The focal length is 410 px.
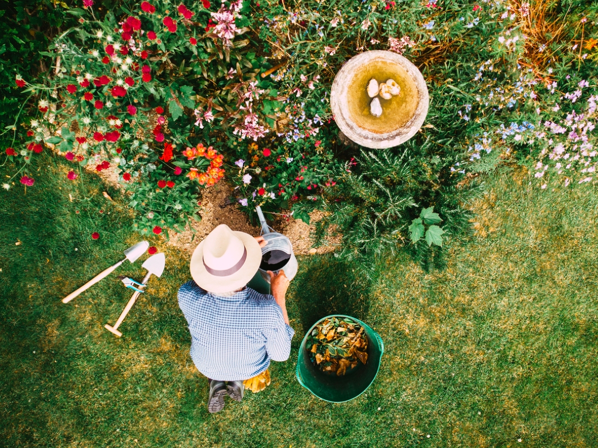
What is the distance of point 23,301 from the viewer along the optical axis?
4.33 m

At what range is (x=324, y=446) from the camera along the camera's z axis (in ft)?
14.4

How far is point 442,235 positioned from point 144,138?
286 centimetres

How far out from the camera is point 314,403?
14.4 feet

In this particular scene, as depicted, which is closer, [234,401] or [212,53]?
[212,53]

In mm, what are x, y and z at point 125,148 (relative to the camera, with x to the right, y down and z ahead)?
(-1421, -614, 3346)

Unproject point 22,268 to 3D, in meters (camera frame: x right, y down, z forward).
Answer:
(-2.90, 0.47, 4.32)

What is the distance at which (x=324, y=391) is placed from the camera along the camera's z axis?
397 cm

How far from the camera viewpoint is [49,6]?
326cm

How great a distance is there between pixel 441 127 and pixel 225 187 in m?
2.22

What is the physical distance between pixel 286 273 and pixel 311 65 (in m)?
2.02

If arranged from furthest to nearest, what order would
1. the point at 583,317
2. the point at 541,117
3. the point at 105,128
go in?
1. the point at 583,317
2. the point at 541,117
3. the point at 105,128

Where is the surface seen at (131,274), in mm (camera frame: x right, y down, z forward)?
(-1774, 539, 4362)

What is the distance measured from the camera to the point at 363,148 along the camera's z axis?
403 cm

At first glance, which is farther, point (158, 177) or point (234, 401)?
point (234, 401)

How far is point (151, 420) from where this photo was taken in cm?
438

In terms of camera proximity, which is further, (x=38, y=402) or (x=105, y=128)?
(x=38, y=402)

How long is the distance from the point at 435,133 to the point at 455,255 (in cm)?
134

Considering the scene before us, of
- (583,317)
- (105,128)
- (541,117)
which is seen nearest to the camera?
(105,128)

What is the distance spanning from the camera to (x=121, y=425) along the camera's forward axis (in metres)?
4.36

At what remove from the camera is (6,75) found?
10.4ft

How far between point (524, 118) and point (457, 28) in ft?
3.38

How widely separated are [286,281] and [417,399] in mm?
2051
